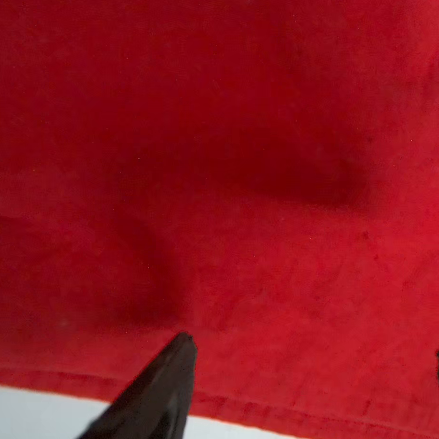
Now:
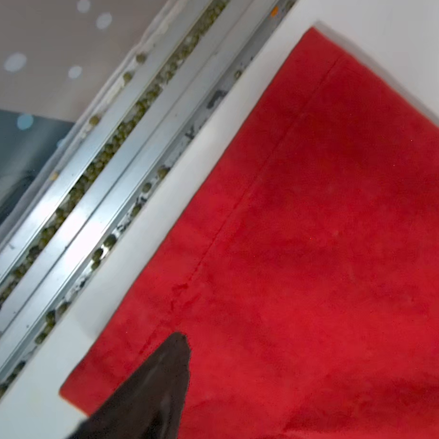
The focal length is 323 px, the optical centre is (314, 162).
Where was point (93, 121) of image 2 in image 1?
out of view
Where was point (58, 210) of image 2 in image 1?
out of view
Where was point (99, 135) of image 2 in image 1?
out of view
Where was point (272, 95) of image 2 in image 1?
out of view
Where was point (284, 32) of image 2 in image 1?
out of view
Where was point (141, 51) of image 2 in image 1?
out of view
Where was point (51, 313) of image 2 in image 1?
out of view
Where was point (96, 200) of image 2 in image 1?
out of view
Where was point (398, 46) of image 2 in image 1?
out of view
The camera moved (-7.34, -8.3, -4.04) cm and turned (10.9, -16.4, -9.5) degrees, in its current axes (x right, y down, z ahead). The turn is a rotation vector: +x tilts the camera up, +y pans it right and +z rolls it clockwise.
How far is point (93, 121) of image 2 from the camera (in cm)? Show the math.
In image 1: out of view, so can't triangulate
Depth ~ 19.0 cm
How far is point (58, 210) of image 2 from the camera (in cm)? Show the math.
In image 1: out of view, so can't triangulate
Depth ~ 19.6 cm
